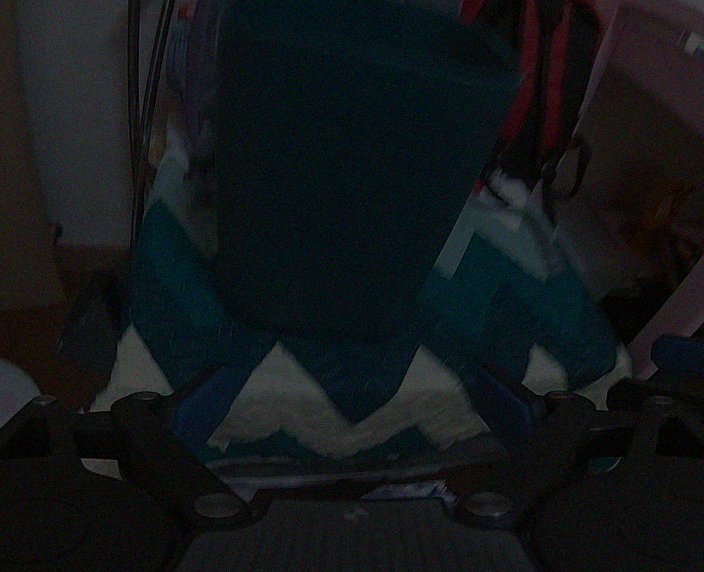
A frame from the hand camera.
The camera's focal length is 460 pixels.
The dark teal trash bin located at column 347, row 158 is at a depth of 299 mm.
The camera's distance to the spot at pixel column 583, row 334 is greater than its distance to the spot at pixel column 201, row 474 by 472 mm.
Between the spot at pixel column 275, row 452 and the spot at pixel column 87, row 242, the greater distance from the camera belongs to the spot at pixel column 87, row 242.
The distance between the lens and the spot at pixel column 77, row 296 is 857 mm.
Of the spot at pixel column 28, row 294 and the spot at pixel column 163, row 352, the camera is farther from the spot at pixel column 28, row 294.
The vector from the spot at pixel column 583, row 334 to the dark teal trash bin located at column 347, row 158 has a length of 414 mm.
